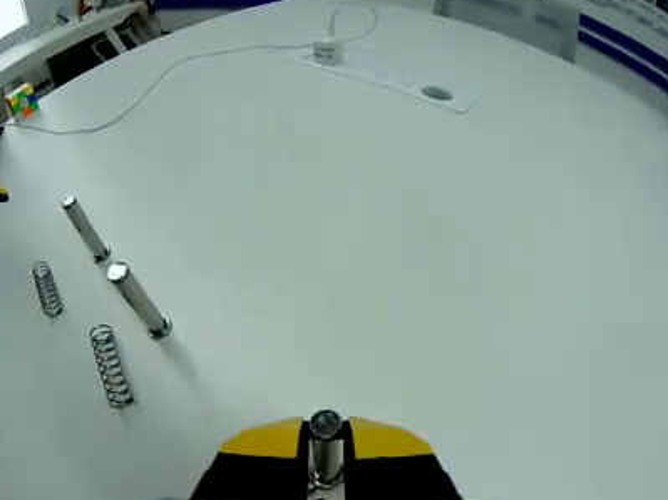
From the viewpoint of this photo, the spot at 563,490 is 12.6 cm away.
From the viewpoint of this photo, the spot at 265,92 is 39.5 cm away.
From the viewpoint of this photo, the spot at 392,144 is 31.9 cm away.
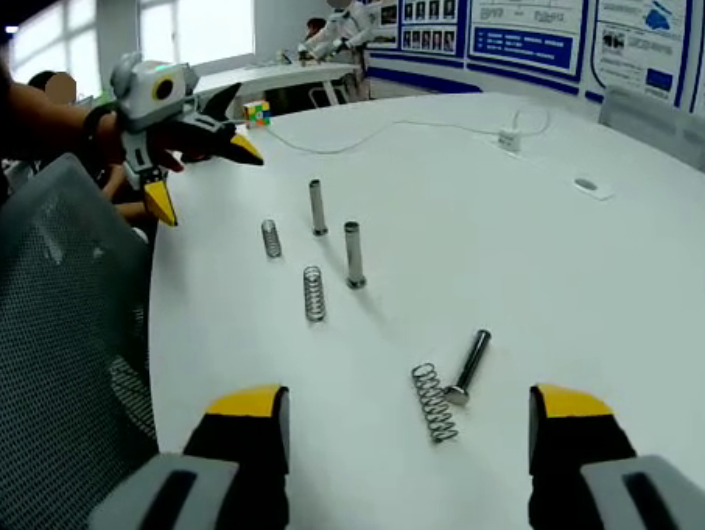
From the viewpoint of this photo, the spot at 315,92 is 224.7 cm away.
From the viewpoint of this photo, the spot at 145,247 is 34.2 cm away.
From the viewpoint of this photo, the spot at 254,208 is 40.1 cm away.
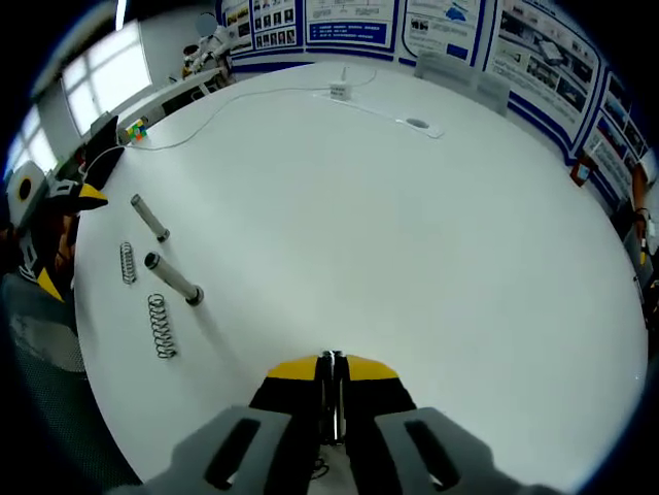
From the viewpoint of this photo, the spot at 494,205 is 20.5 cm away.
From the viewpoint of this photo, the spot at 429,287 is 15.1 cm away.
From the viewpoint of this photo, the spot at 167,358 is 11.5 cm away.
